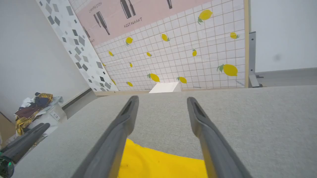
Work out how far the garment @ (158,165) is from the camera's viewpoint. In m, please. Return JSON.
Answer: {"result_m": 0.214}
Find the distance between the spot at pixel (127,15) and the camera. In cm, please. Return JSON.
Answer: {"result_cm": 88.4}
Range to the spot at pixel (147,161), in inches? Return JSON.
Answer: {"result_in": 8.8}
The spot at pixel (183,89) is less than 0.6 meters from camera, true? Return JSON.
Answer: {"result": false}
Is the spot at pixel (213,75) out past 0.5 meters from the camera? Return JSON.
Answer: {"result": true}
